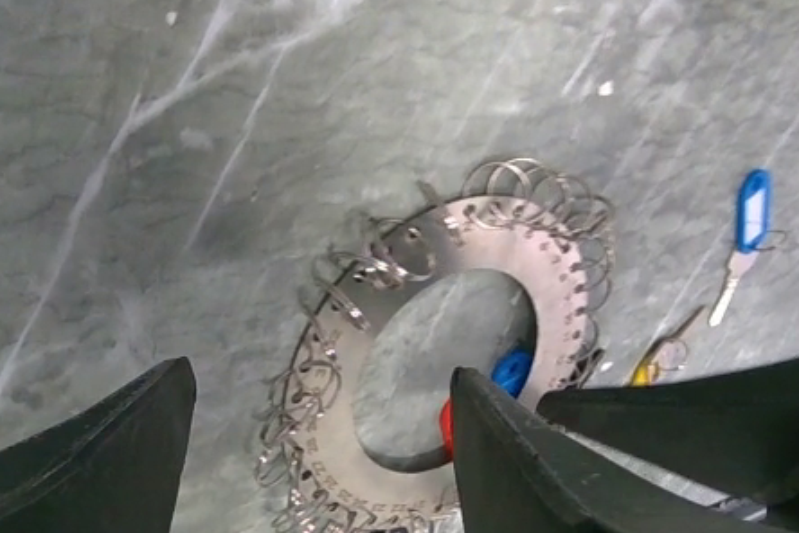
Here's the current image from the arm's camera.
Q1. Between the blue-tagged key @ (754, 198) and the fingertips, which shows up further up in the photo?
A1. The blue-tagged key @ (754, 198)

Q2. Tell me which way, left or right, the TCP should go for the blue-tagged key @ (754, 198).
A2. Right

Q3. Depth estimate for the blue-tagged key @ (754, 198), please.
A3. 347 mm

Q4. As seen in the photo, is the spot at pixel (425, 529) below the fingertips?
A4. Yes

